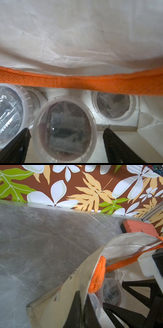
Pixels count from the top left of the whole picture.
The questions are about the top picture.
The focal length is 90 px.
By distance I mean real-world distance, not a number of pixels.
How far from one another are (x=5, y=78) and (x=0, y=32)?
0.03 m

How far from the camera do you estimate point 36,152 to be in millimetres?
84

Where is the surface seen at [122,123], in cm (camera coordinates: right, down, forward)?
(8.9, 8.8, 22.7)

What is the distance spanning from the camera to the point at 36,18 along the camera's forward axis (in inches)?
1.91

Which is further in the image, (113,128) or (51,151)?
(113,128)

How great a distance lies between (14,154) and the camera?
62mm

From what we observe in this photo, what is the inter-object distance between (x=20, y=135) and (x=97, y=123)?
176 millimetres

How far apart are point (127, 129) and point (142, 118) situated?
0.04 m

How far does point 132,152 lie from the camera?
0.07m

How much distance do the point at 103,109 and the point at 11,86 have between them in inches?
5.50

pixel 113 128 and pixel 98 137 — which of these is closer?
pixel 98 137

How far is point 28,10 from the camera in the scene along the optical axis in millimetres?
45

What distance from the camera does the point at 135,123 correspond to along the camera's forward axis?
0.23 metres

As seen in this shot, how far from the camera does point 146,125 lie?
201 mm

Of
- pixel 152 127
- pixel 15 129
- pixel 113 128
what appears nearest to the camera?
pixel 15 129

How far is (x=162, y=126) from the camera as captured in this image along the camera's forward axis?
0.18 meters

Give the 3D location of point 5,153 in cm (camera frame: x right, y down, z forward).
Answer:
(-5.2, 4.6, 5.5)
